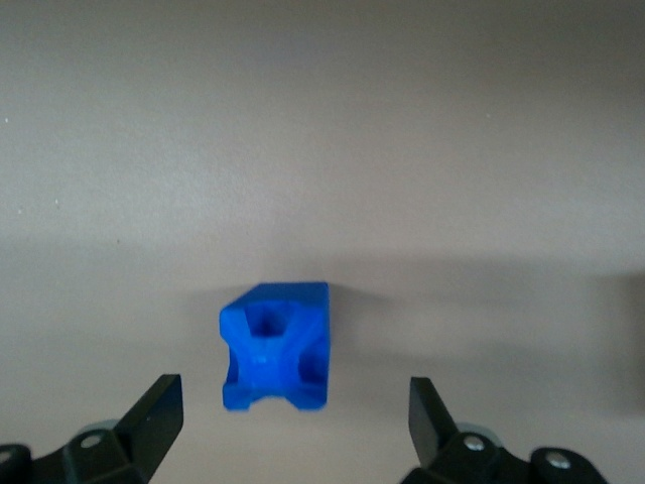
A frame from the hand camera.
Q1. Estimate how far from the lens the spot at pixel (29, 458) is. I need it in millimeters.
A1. Roughly 97 mm from the viewpoint.

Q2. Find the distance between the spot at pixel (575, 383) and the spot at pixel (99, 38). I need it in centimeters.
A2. Somewhere around 37.5 cm.

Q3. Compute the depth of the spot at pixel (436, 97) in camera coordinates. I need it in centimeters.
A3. It's about 24.2 cm away.

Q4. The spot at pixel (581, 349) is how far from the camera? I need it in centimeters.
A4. Roughly 24.4 cm from the viewpoint.

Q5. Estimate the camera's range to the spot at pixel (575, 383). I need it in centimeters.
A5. Around 24.4 cm.

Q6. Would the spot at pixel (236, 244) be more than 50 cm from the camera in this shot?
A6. No.

